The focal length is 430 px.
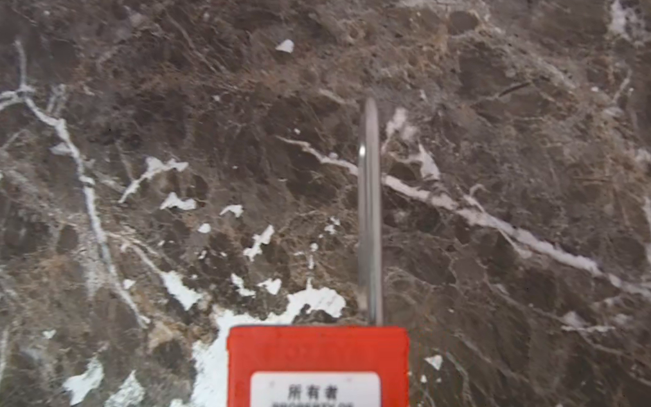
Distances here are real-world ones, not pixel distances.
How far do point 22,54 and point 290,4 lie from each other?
0.197m

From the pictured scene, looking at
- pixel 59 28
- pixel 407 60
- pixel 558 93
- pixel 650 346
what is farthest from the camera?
pixel 59 28

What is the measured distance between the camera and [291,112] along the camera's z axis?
0.257 m

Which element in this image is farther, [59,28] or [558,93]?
[59,28]

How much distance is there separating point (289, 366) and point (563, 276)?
0.163 m

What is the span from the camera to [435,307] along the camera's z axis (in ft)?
0.675

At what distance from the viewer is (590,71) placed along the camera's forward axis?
9.22 inches

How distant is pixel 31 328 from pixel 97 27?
19.4 cm

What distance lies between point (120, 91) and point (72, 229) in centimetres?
9.0

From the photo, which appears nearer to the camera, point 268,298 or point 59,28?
point 268,298

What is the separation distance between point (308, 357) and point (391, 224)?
14.2 cm

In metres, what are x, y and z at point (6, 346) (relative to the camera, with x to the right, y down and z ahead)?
(-0.183, 0.077, 0.236)

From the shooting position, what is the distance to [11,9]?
32.9cm

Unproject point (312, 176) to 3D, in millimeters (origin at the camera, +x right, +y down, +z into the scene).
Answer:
(-7, -13, 240)

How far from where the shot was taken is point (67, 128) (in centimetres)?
28.2

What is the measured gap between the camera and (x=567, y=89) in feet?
0.764

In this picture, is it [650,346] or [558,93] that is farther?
[558,93]

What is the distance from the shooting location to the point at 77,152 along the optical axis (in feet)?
0.899

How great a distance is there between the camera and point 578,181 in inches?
8.48

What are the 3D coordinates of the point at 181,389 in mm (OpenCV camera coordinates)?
(-74, 90, 212)

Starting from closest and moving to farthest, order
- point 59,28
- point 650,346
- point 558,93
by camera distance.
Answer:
point 650,346
point 558,93
point 59,28

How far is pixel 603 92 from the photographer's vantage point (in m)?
0.229

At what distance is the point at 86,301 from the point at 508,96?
0.255 metres
